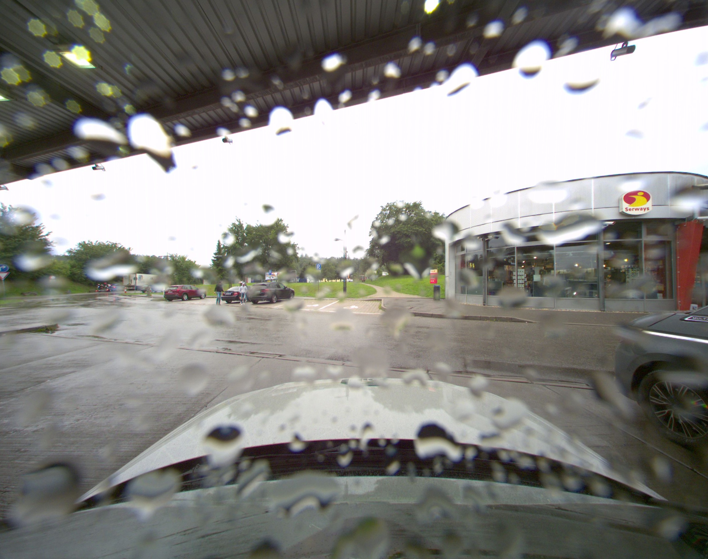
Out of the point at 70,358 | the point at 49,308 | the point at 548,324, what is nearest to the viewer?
the point at 70,358

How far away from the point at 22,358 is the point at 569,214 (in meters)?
17.2

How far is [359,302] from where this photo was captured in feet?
60.0

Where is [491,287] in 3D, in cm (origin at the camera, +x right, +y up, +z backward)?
(708, -50, -1412)

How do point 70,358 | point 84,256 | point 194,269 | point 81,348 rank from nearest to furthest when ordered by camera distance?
point 70,358 → point 81,348 → point 84,256 → point 194,269

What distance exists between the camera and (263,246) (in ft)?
188

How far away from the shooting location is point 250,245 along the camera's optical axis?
54.0m

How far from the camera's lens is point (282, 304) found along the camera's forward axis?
19.2m

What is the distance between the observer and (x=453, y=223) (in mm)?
15924

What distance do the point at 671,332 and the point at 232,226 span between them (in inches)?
2462

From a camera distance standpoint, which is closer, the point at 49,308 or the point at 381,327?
the point at 381,327

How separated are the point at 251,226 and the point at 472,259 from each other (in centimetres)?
4202

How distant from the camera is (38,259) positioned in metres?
42.3

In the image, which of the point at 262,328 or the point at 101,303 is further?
the point at 101,303

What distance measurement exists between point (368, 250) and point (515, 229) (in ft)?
105

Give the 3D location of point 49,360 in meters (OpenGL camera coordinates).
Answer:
(-6.28, -1.64, -5.37)

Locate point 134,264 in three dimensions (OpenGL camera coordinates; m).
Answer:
(-61.88, 3.58, -73.13)

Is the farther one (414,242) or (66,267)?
(66,267)

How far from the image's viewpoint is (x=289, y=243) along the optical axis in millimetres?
51802

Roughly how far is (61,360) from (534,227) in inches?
632

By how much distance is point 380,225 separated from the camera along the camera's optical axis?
1657 inches

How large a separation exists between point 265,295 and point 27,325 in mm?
11392

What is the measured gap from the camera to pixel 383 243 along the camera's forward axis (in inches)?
1661
